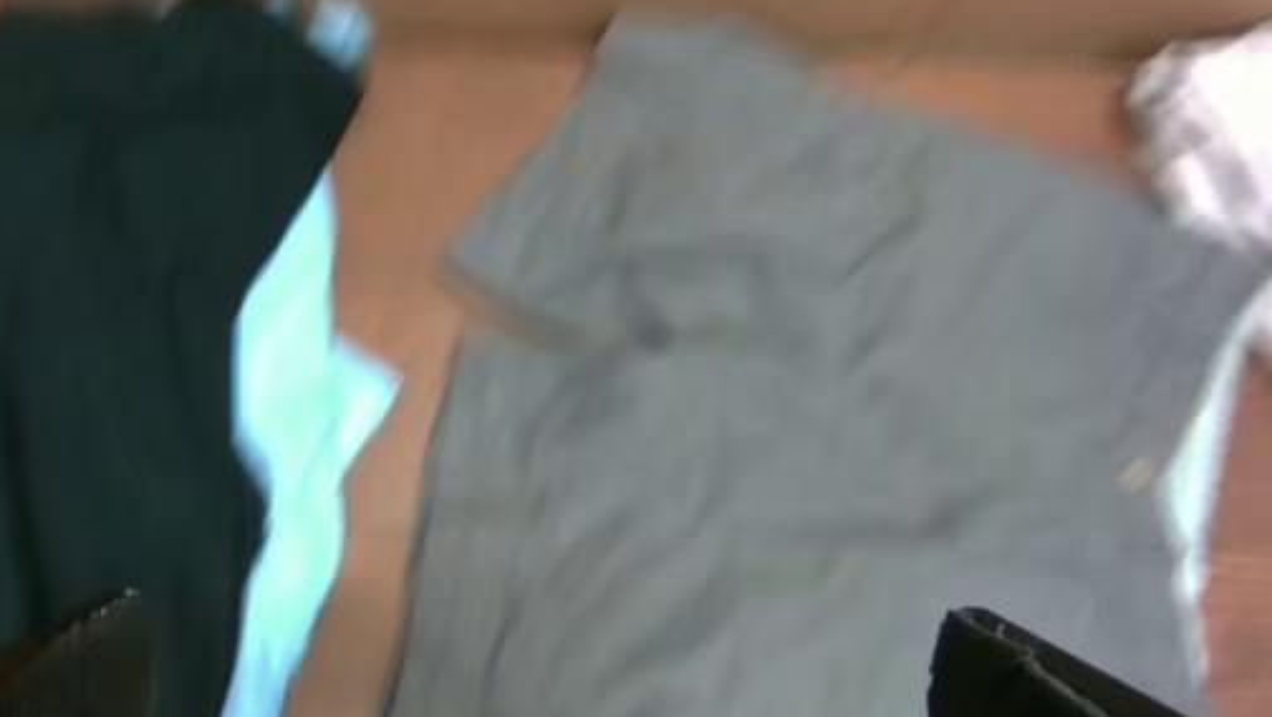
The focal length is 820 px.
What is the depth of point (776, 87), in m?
0.63
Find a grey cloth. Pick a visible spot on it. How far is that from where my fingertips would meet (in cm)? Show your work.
Where the fingertips would meet: pixel (540, 638), depth ≈ 9.5 cm
Grey cloth: pixel (834, 432), depth ≈ 55.0 cm
Ahead = object depth - fingertip depth = 55.0 - 9.5 = 45.5 cm
Right of the fingertips ≈ 19.2 cm
Down from the fingertips ≈ 2.3 cm
Total distance = √(ahead² + right² + down²) = √(45.5² + 19.2² + 2.3²) = 49.4 cm
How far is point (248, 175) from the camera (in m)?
0.55
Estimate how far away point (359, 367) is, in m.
0.54
